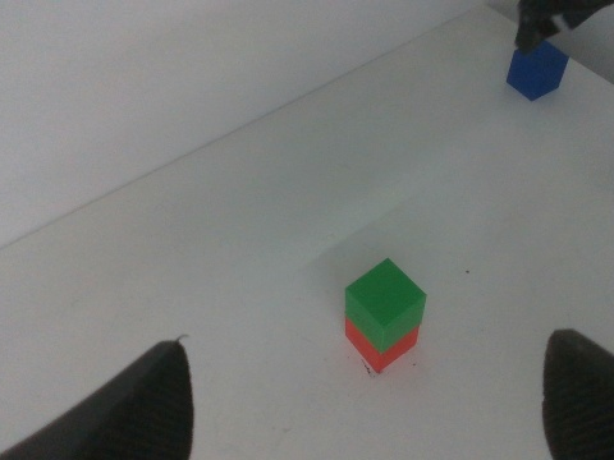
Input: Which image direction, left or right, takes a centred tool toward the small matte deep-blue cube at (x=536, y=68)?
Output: right
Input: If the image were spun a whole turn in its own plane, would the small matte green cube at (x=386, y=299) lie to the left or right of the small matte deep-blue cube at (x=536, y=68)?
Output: left
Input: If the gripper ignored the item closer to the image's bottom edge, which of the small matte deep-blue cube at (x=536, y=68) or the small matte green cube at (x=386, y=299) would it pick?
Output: the small matte deep-blue cube
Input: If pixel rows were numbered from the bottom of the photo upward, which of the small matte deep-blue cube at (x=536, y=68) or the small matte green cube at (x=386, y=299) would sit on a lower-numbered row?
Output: the small matte green cube
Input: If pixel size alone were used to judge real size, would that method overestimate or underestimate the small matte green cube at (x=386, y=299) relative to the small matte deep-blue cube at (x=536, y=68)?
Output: overestimate
